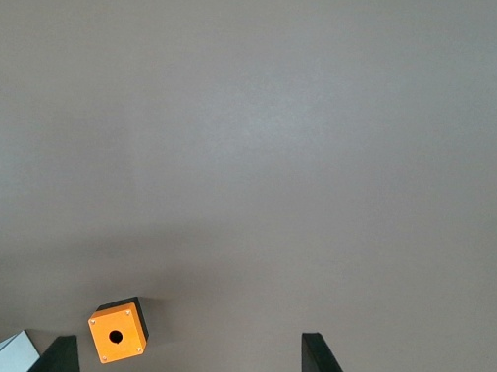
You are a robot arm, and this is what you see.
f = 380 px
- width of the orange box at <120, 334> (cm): 8.3
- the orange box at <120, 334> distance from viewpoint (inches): 24.3
